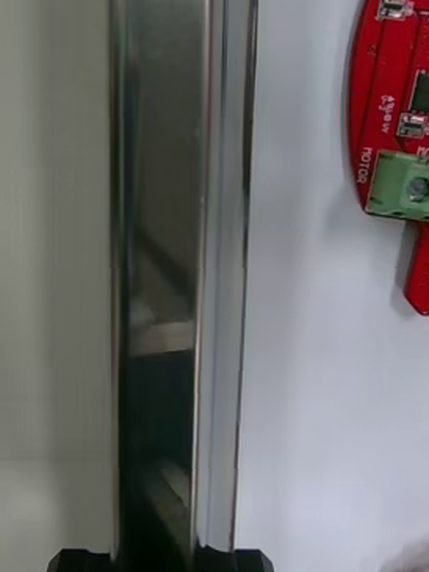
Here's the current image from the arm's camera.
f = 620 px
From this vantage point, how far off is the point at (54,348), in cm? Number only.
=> 10.9
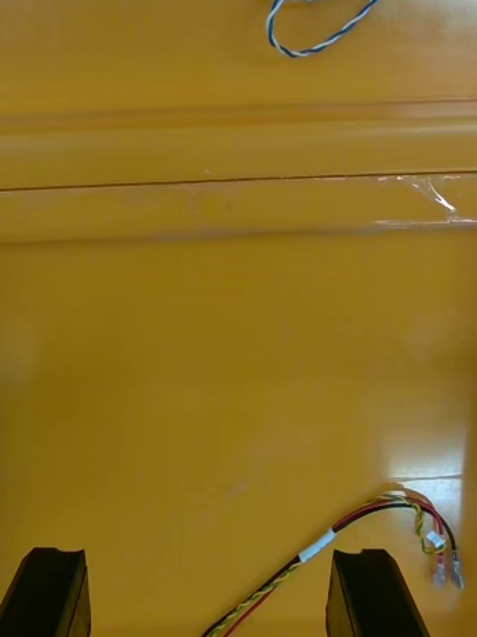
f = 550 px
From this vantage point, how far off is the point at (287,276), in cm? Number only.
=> 23.3
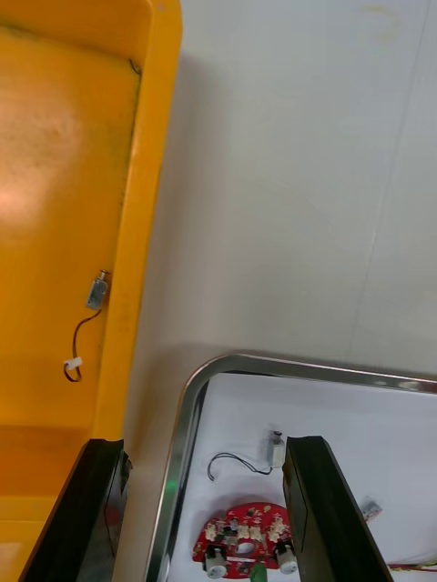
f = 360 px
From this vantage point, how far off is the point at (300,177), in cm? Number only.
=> 27.3
